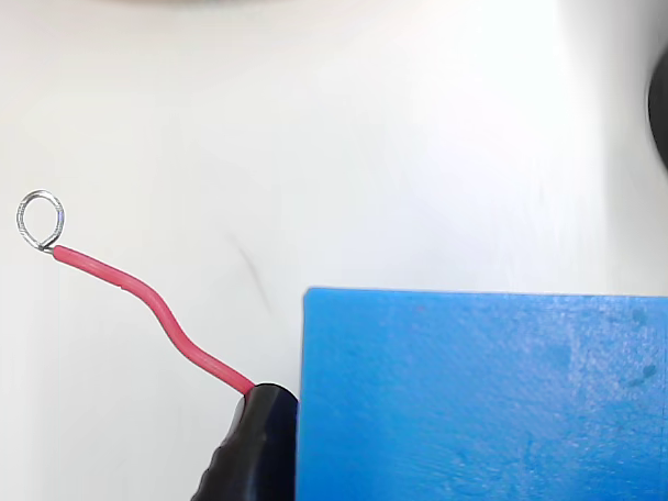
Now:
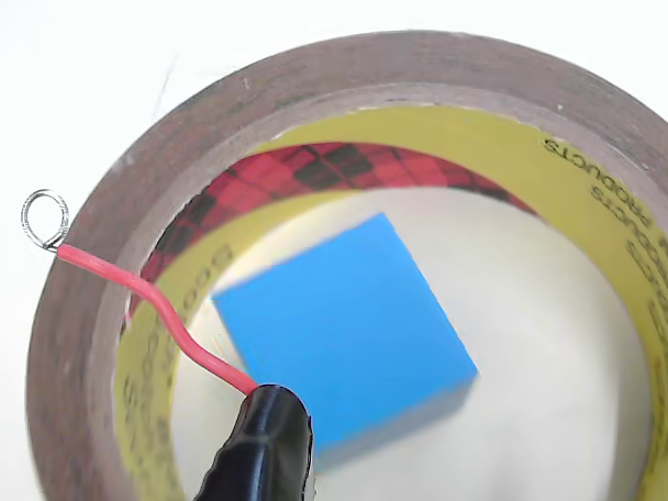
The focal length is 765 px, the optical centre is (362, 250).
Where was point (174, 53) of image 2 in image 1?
out of view
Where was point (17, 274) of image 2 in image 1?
out of view
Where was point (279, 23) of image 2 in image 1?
out of view
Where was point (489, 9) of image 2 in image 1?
out of view
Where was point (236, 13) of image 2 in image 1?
out of view
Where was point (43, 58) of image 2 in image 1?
out of view
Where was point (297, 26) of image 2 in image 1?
out of view
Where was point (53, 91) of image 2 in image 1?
out of view
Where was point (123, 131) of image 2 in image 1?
out of view
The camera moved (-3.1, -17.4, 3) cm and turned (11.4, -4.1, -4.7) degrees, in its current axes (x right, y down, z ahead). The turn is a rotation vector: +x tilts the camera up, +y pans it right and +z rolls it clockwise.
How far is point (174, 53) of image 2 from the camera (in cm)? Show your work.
In image 1: out of view, so can't triangulate
Depth ≈ 26.3 cm
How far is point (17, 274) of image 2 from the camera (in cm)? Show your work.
In image 1: out of view, so can't triangulate
Depth ≈ 23.0 cm
